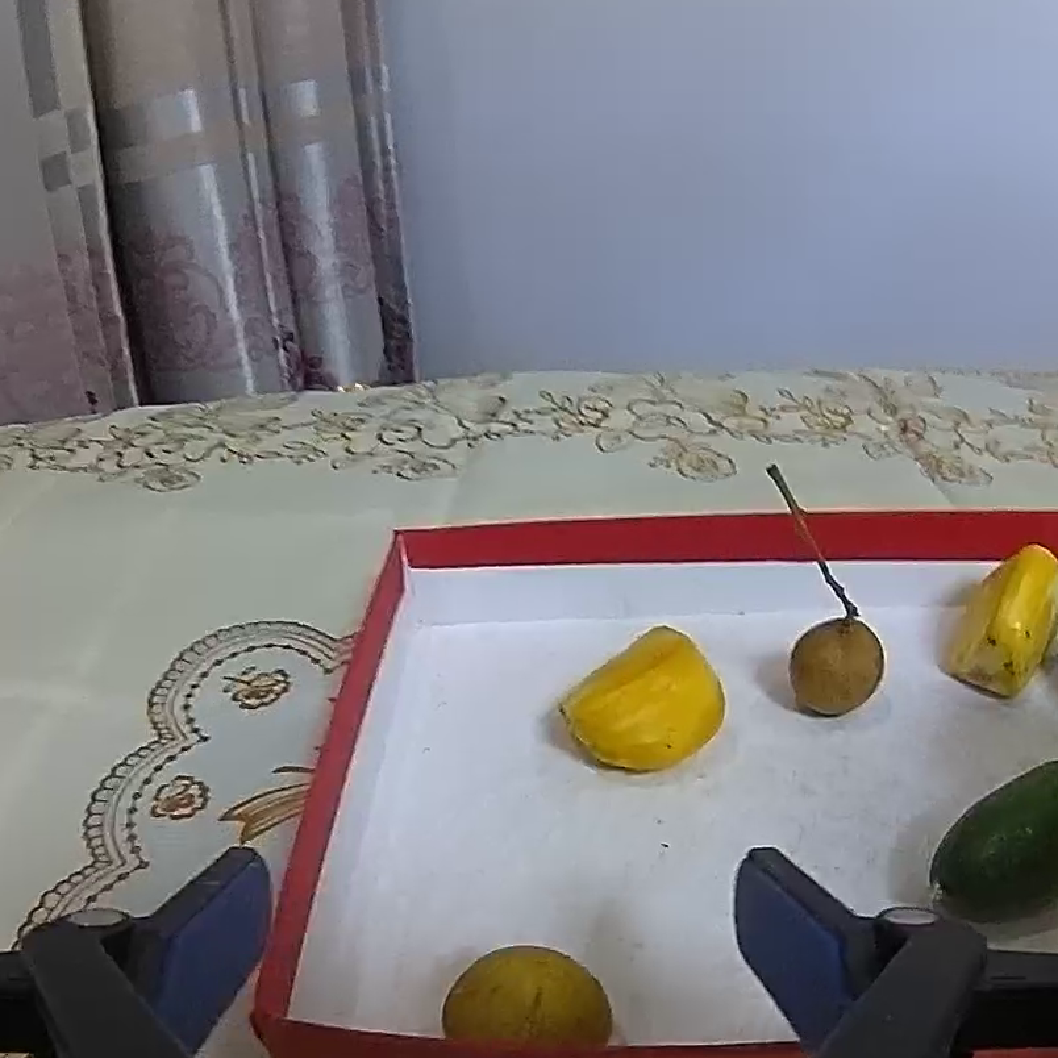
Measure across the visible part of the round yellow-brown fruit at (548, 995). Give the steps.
True span ≈ 3.0 cm
Opposite edges: (448, 992), (607, 997)
Apparent span = √((607 − 448)² + (997 − 992)²) = 159 px
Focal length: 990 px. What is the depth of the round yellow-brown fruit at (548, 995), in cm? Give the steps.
Distance = focal length × true span ÷ apparent span = 990 × 3.0 ÷ 159 = 18.7 cm
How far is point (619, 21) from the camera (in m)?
0.935
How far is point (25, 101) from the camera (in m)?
0.630
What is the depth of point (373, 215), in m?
1.150
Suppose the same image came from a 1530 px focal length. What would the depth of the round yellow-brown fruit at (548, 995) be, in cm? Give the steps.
Distance = focal length × true span ÷ apparent span = 1530 × 3.0 ÷ 159 = 28.9 cm
